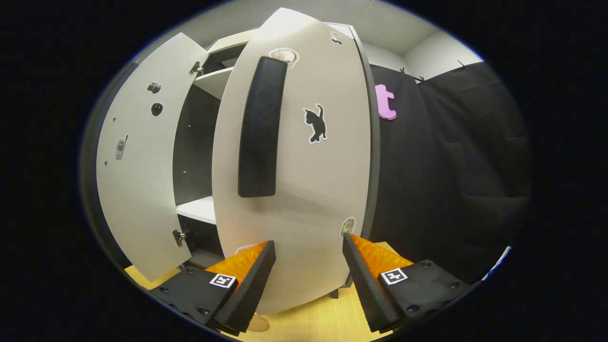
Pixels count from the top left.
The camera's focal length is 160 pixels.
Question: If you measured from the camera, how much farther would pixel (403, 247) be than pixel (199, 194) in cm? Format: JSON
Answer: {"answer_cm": 36.5}

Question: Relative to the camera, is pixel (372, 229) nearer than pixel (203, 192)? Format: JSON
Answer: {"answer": false}

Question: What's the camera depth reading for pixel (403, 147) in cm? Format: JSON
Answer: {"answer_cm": 79.1}

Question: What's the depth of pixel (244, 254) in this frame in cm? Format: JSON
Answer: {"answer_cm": 11.1}

